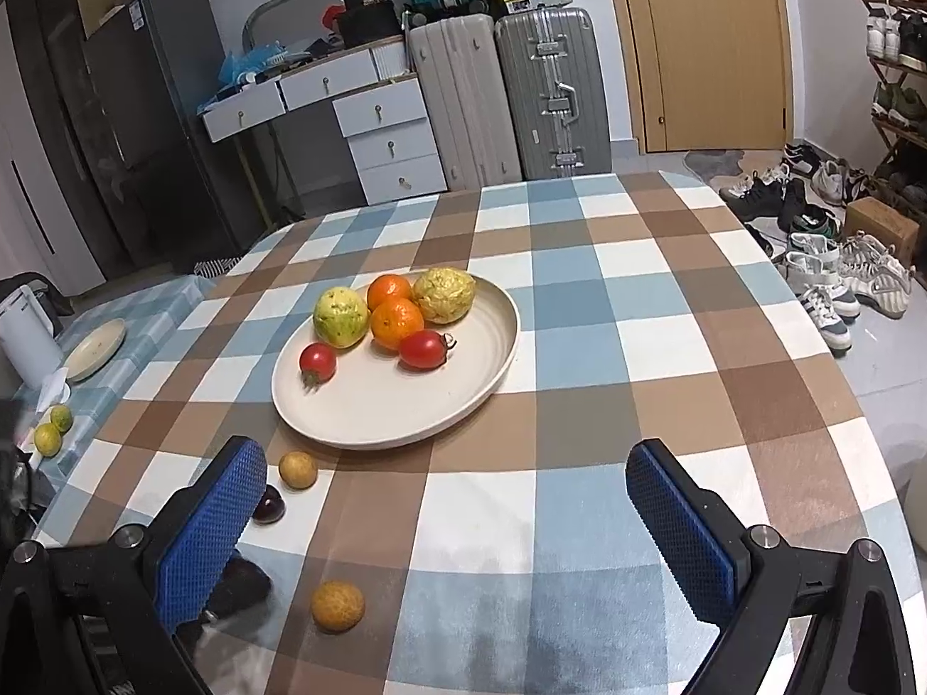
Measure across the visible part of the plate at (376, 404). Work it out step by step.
Real span ≈ 19.5 cm
Edge pixels: (274, 402), (516, 342)
Span in pixels = √((516 − 274)² + (402 − 342)²) = 249 px
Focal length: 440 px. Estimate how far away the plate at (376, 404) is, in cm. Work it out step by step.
Depth = focal length × real span ÷ span in pixels = 440 × 19.5 ÷ 249 = 34.5 cm
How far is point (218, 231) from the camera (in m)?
1.97
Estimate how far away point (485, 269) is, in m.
0.45
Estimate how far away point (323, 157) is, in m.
2.09
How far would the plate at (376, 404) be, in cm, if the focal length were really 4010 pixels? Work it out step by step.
Depth = focal length × real span ÷ span in pixels = 4010 × 19.5 ÷ 249 = 314.0 cm
